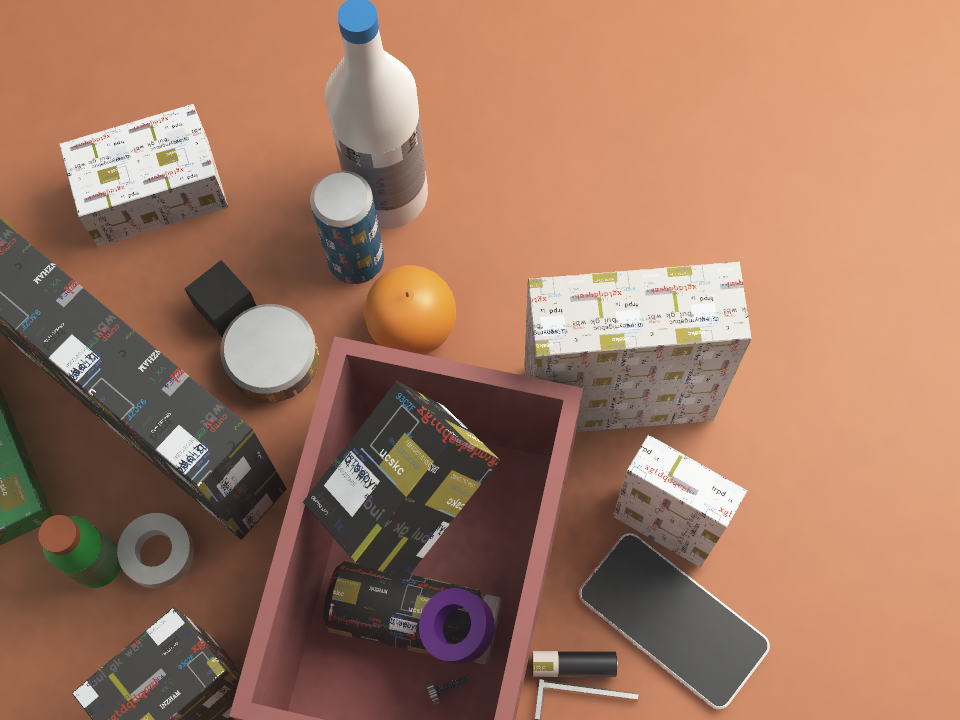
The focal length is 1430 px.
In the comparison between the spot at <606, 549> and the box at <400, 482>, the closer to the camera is the box at <400, 482>.
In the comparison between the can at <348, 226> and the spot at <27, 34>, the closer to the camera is the can at <348, 226>.
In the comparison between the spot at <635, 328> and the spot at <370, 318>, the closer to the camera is the spot at <635, 328>.
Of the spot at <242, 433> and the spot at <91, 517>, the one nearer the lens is the spot at <242, 433>.
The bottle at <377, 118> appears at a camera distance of 1.16 meters.
